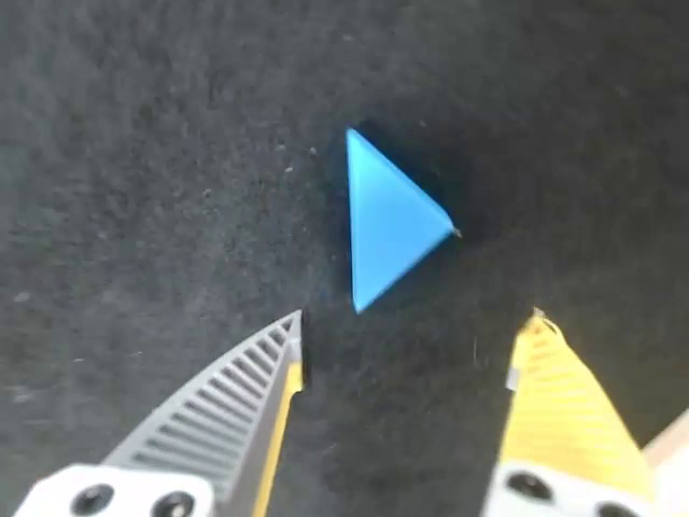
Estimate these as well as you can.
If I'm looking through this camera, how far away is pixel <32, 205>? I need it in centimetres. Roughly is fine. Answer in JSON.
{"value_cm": 12}

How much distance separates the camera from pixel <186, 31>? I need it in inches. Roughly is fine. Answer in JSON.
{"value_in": 4}

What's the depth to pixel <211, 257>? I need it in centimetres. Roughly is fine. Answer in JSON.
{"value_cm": 13}

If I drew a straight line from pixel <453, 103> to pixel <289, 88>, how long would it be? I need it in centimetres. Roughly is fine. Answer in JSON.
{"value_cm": 4}

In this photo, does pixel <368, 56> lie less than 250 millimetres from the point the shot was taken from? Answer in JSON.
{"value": true}

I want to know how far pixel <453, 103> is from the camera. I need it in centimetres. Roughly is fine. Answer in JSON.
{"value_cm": 11}

